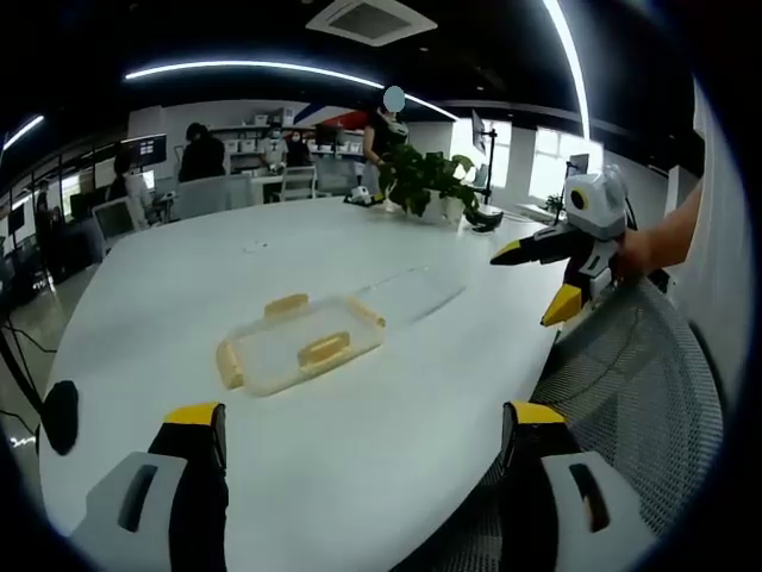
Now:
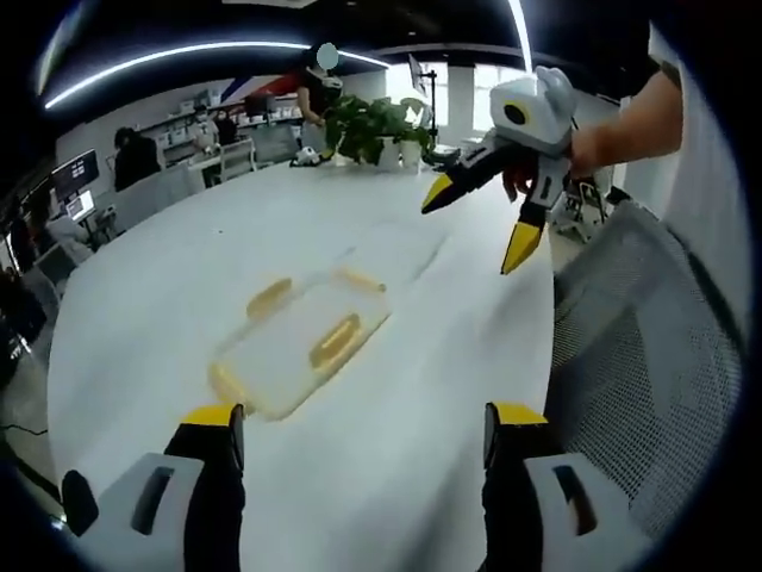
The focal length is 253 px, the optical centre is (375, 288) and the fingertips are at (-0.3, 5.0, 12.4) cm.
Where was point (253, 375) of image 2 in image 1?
[250, 360]
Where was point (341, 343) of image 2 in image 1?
[329, 352]
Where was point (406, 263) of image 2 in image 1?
[414, 307]
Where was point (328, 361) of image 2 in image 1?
[314, 363]
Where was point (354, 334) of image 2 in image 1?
[343, 348]
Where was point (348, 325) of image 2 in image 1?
[337, 340]
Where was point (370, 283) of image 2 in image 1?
[373, 316]
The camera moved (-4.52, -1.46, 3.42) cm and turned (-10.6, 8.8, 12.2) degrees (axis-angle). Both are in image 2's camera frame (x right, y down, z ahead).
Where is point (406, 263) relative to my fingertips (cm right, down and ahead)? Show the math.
Match in image 1: (414, 307)
Lens distortion: small
Corrected for the turn = (414, 307) rotated by (10.6, -8.8, -12.2) degrees = (373, 256)
Shift in x = 373 - 406 = -33 px
Pixels from centre = 373 - 375 = -2 px
Depth = (focal length * move right - pixels from centre * move ahead) / shift = (253 * (-4.52) - (-2) * 3.42) / (-33) = (-1143.56 - (-6.84)) / (-33) = -1136.72 / (-33) = 34.4 cm
Right of the camera = (x - centre x) * depth / focal length = (406 - 375) * 34.4 / 253 = 4.2 cm
Down from the camera = (y - centre y) * depth / focal length = (263 - 288) * 34.4 / 253 = -3.4 cm
Offset = (right, down, depth) - fingertips = (4.2, -3.4, 34.4) - (-0.3, 5.0, 12.4) = (4.5, -8.4, 22.0) cm
Is that point where the fingertips would close? no
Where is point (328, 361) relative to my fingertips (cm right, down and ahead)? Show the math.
Match in image 1: (314, 363)
Lens distortion: small
Corrected for the turn = (314, 363) rotated by (10.6, -8.8, -12.2) degrees = (287, 332)
Shift in x = 287 - 328 = -41 px
Pixels from centre = 287 - 375 = -88 px
Depth = (focal length * move right - pixels from centre * move ahead) / shift = (253 * (-4.52) - (-88) * 3.42) / (-41) = (-1143.56 - (-300.96)) / (-41) = -842.6 / (-41) = 20.6 cm
Right of the camera ~ -4.0 cm
Down from the camera ~ 6.2 cm
Offset = (right, down, depth) - fingertips = (-4.0, 6.2, 20.6) - (-0.3, 5.0, 12.4) = (-3.7, 1.2, 8.2) cm
Is that point where the fingertips would close? no
